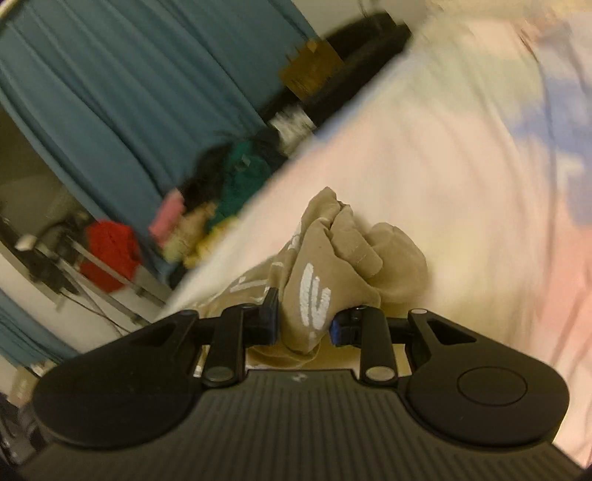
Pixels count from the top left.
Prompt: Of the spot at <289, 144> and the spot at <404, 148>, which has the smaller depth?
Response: the spot at <404, 148>

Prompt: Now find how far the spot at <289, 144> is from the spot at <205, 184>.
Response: 391 mm

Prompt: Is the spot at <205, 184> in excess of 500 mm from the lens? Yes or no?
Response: yes

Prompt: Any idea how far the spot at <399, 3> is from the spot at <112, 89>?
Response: 1451 mm

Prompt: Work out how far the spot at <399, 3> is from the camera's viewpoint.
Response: 891 mm

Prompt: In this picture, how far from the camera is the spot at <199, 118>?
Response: 1273 mm

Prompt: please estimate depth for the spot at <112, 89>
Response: 1004 mm

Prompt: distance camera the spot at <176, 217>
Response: 1162 mm

